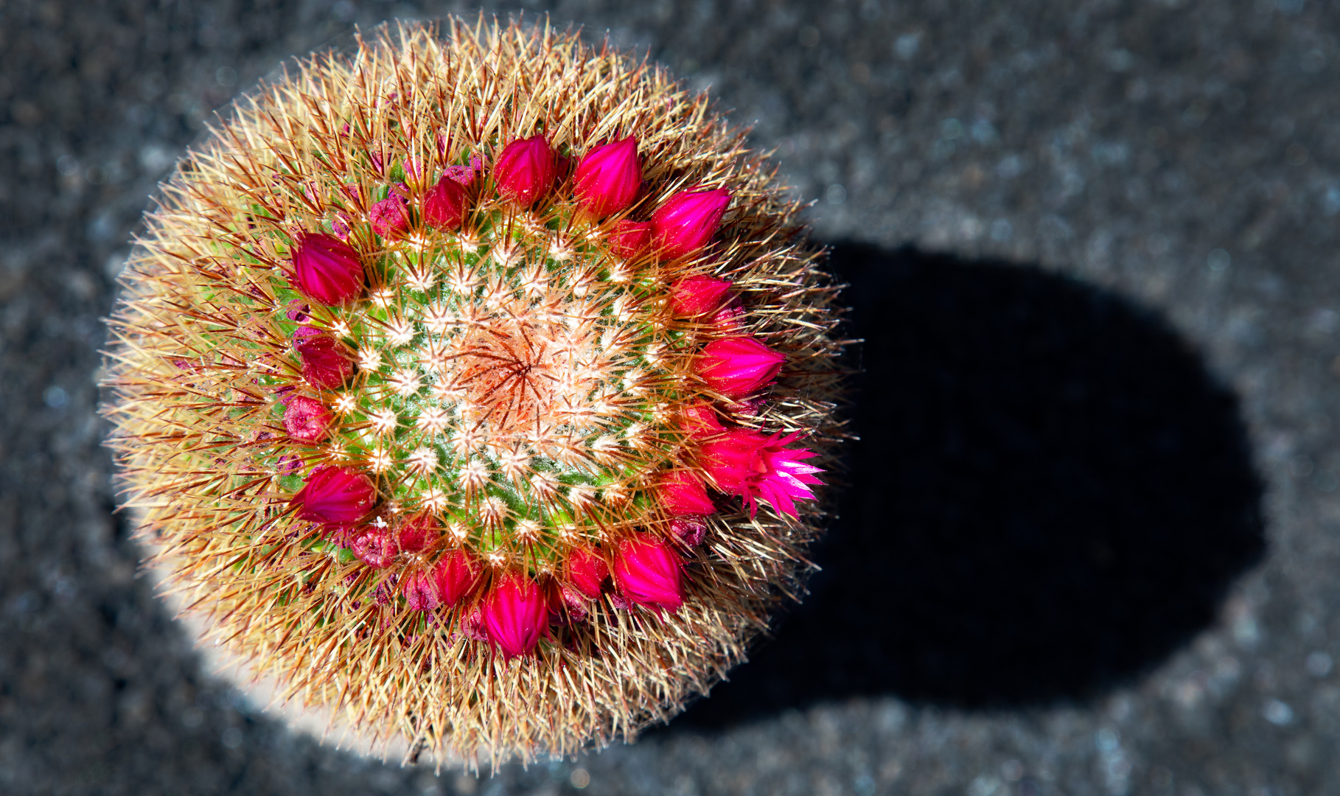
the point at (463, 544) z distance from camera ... 120 mm.
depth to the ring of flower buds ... 121 mm.
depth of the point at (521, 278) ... 119 mm.
